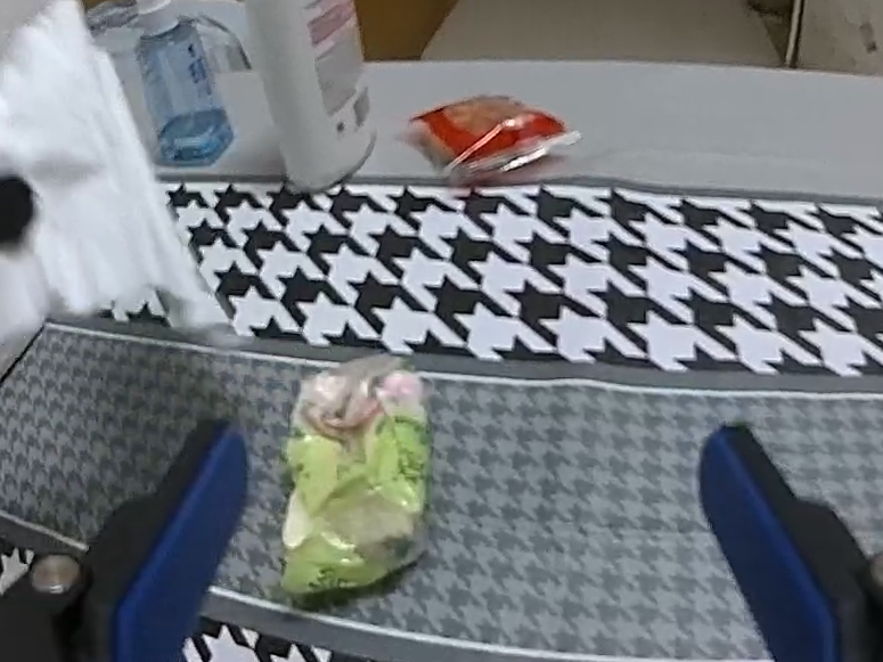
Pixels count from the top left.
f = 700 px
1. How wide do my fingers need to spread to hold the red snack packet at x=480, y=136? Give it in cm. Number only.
6.9
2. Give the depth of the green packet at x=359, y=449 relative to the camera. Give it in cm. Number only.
20.9
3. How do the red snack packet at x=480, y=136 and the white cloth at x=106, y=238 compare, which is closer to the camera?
white cloth
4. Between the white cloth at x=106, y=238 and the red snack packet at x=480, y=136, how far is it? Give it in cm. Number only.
22.0
